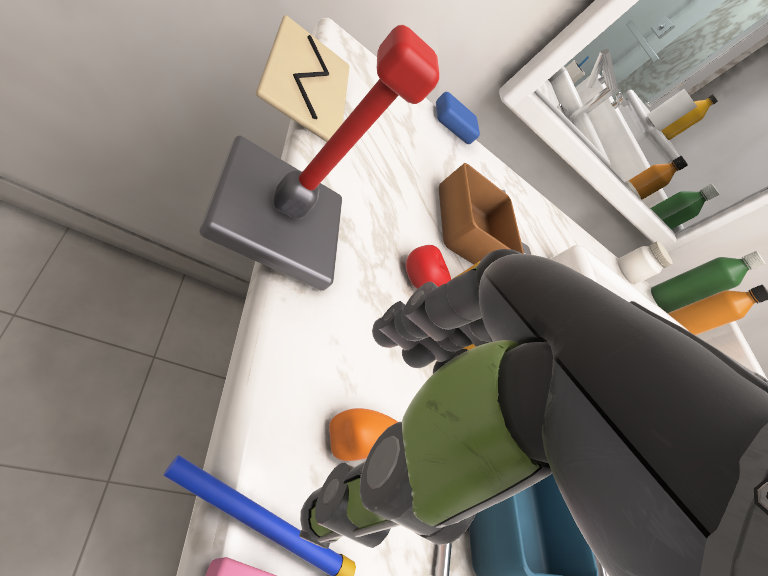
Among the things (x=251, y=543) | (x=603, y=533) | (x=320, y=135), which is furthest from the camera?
(x=320, y=135)

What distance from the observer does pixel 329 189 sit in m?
0.415

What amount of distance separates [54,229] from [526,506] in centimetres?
124.9

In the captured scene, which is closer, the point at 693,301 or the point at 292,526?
the point at 292,526

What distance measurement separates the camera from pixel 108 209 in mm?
1095

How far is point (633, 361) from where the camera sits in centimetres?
7.0

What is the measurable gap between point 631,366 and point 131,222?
4.194 ft

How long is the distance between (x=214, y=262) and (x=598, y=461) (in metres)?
1.301

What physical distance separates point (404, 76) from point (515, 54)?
0.636m

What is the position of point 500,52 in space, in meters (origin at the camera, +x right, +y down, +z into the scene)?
(0.206, -0.417, 0.777)

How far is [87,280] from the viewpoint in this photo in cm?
110.7

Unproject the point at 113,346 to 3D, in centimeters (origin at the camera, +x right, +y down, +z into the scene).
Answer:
(-66.3, 14.3, 107.5)

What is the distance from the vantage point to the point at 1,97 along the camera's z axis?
2.821ft

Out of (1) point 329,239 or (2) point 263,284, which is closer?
(2) point 263,284

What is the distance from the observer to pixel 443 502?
0.313ft

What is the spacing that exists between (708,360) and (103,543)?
1.151 metres

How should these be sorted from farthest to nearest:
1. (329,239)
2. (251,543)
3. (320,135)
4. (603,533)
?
1. (320,135)
2. (329,239)
3. (251,543)
4. (603,533)

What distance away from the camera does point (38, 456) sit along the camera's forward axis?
2.923 feet

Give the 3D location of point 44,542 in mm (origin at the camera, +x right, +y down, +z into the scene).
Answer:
(-649, 487, 839)

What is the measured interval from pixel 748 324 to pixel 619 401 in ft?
6.041

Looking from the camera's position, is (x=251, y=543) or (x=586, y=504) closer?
(x=586, y=504)

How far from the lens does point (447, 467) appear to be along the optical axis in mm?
91

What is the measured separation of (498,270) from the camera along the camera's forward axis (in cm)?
12.3
